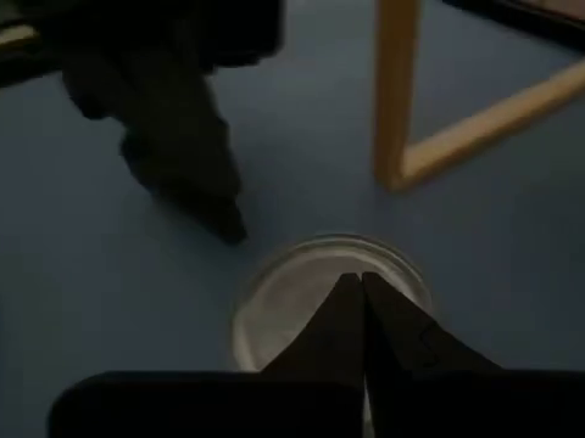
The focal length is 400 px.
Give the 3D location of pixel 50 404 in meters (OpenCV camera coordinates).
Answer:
(-0.108, 0.084, 0.183)

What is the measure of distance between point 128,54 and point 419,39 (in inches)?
12.92

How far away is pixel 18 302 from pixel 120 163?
11.8cm

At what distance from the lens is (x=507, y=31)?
37.9 cm

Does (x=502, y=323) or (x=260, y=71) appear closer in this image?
(x=502, y=323)

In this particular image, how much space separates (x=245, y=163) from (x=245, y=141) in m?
0.03

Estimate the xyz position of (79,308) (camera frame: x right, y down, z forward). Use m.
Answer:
(-0.113, 0.048, 0.217)

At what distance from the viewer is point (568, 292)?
0.19m

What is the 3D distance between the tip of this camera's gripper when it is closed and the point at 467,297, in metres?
0.11

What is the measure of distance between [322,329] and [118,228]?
21.7 centimetres

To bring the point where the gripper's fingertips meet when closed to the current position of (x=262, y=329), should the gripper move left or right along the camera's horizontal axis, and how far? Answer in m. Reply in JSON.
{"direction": "left", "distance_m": 0.032}

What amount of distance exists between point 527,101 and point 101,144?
33.2 cm

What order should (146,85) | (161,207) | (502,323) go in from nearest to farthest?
(146,85)
(502,323)
(161,207)

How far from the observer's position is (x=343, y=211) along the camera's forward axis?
0.24 meters

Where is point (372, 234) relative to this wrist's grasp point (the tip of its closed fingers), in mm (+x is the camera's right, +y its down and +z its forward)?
(29, -10, 120)

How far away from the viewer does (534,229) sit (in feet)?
0.71

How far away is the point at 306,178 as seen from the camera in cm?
26.8

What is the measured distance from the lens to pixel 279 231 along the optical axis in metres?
0.24

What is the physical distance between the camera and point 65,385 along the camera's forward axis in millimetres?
188

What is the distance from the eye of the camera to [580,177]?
9.40 inches

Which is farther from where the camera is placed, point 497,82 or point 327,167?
point 497,82

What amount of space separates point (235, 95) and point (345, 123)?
0.352 feet

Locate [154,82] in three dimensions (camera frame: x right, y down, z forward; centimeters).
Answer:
(-5.0, -5.0, 14.7)

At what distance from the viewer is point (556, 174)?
9.57 inches

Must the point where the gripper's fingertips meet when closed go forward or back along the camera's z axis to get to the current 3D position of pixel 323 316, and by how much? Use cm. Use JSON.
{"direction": "back", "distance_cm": 3.2}

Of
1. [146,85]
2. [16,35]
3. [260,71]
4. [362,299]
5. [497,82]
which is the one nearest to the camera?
[362,299]
